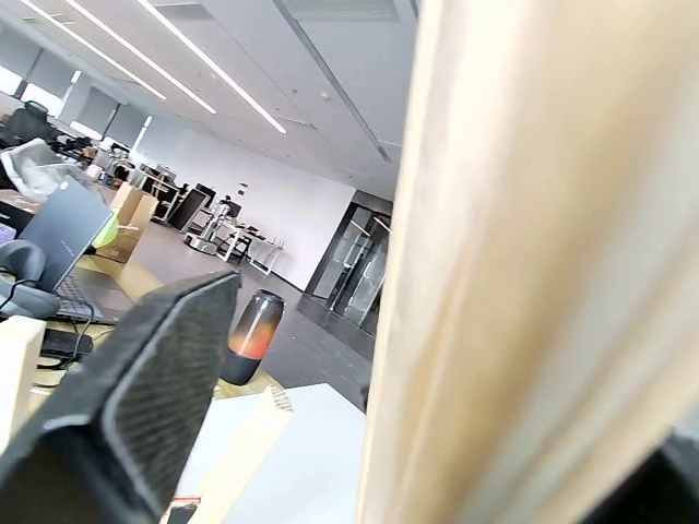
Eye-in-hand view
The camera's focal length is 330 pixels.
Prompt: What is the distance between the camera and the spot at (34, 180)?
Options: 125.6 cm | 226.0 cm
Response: 125.6 cm

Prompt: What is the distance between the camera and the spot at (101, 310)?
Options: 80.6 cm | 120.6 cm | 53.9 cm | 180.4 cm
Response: 80.6 cm

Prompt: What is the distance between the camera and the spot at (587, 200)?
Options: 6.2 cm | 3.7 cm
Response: 6.2 cm

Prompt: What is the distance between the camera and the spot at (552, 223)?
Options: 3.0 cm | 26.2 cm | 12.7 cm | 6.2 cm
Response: 6.2 cm

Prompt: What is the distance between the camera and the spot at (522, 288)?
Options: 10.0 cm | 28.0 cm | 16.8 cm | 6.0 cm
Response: 6.0 cm

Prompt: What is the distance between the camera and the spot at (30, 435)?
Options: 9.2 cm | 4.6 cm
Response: 4.6 cm

